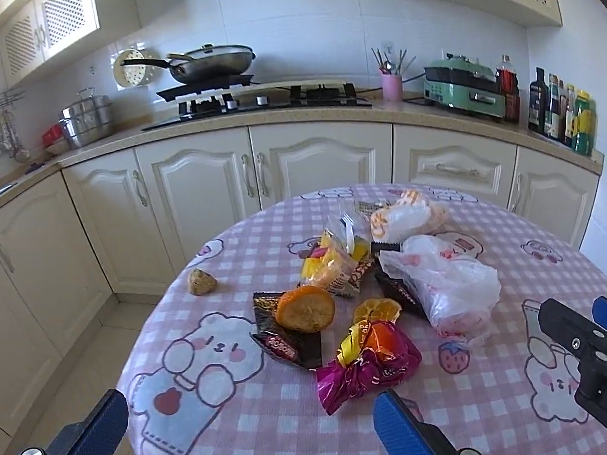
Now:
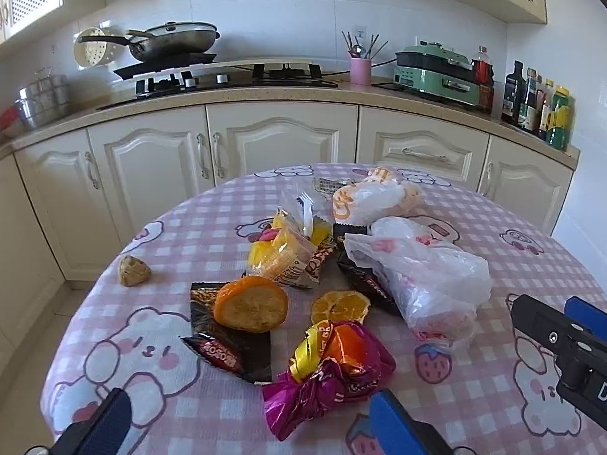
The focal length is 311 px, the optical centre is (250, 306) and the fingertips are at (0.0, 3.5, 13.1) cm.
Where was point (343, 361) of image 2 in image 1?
[378, 350]
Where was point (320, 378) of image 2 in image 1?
[361, 364]
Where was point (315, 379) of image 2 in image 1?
[357, 364]
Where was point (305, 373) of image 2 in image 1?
[349, 360]
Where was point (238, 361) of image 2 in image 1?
[296, 353]
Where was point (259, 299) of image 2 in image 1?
[312, 304]
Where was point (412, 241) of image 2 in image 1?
[436, 255]
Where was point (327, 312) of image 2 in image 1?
[366, 316]
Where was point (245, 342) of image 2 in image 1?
[301, 339]
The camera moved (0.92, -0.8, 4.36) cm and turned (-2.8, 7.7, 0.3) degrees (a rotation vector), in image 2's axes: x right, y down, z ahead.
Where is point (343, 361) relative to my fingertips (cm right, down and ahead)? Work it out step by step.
Match in image 1: (378, 350)
Lens distortion: too large to triangulate
Depth: about 13.6 cm
Right of the camera: about 4.3 cm
Down from the camera: about 2.5 cm
Offset = (right, down, depth) - fingertips = (4.3, 2.5, 13.6) - (0.0, 3.5, 13.1) = (4.3, -1.0, 0.5) cm
Between the fingers? maybe
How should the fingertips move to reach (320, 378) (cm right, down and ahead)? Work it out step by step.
Match in image 1: (361, 364)
Lens distortion: small
Without the rotation = (361, 364) rotated by (2.8, -7.7, -0.3) degrees = (315, 346)
Disparity in y = 346 - 378 = -32 px
Pixels from centre = 346 - 306 = 40 px
Depth = (focal length * move down - pixels from centre * move ahead) / disparity = (311 * (-0.8) - 40 * 4.36) / (-32) = (-248.8 - 174.4) / (-32) = -423.2 / (-32) = 13.2 cm
Right of the camera: about 3.1 cm
Down from the camera: about 3.2 cm
Offset = (right, down, depth) - fingertips = (3.1, 3.2, 13.2) - (0.0, 3.5, 13.1) = (3.1, -0.3, 0.1) cm
Between the fingers? maybe
